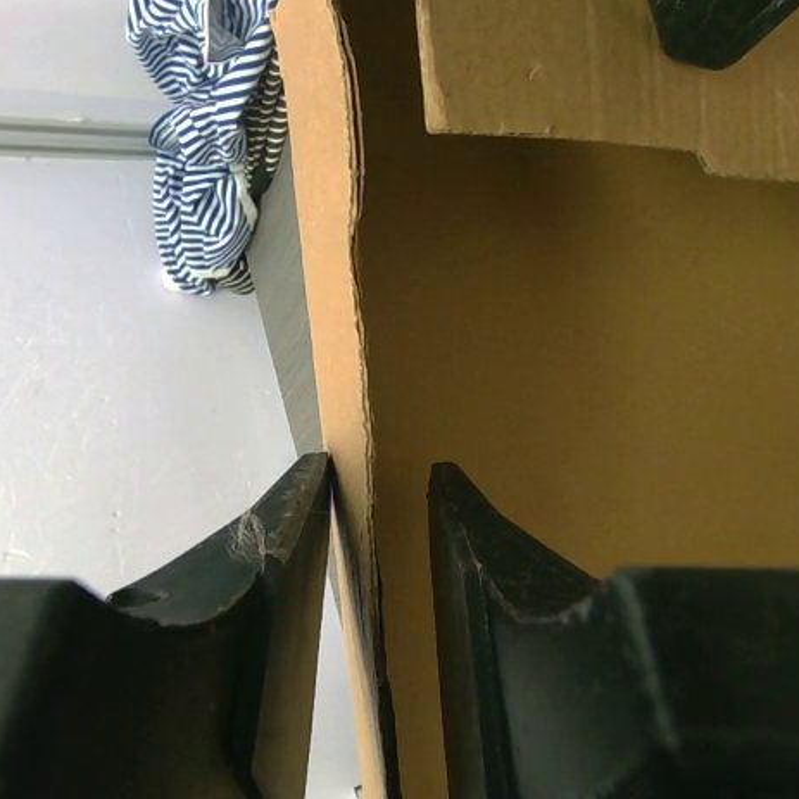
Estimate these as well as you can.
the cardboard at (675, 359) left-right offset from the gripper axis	8 centimetres to the right
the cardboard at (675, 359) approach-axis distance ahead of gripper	4 centimetres
